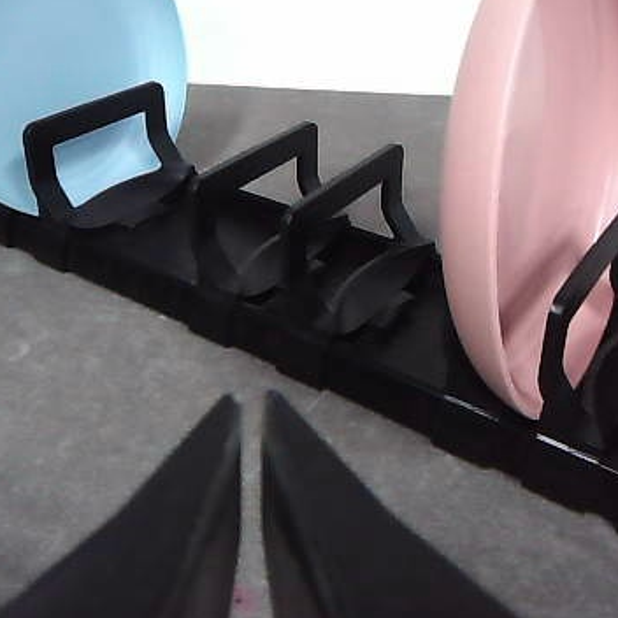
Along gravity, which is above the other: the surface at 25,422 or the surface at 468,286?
The surface at 468,286.

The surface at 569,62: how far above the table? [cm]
12.6cm.

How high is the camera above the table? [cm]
22.7cm.

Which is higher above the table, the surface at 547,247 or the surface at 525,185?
The surface at 525,185.

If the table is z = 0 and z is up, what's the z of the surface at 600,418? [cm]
2.5cm.

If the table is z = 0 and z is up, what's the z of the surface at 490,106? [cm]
15.0cm.

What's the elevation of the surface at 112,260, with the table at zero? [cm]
1.6cm.

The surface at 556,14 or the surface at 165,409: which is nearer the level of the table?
The surface at 165,409.

